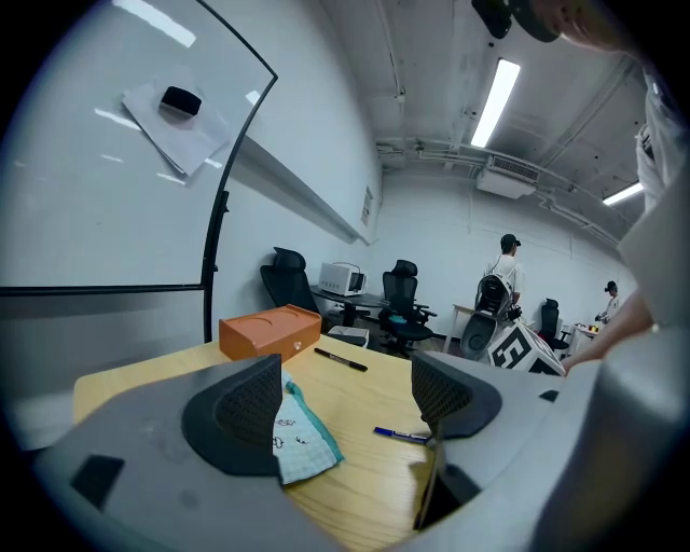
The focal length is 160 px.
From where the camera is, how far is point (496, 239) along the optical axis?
7.498 feet

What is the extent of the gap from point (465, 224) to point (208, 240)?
337.3 cm

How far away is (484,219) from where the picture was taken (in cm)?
236.3

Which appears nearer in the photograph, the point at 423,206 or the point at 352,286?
the point at 352,286

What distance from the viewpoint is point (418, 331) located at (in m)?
1.612

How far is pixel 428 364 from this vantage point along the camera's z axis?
6.9cm

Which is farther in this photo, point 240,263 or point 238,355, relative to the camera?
point 240,263

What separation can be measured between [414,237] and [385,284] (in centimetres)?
138.4

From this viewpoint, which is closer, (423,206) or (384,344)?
(384,344)

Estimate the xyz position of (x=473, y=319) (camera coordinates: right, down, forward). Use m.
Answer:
(1.338, 0.464, 1.453)

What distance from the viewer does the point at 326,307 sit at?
204.1 cm

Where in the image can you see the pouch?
(302, 442)

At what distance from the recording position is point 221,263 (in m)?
0.715

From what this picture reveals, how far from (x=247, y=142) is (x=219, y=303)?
818 millimetres

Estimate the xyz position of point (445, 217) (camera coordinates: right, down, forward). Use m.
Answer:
(1.766, -1.071, 2.598)

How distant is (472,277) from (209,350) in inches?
128.56

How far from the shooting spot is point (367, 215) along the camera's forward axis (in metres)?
2.469

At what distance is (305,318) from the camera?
1.521 ft
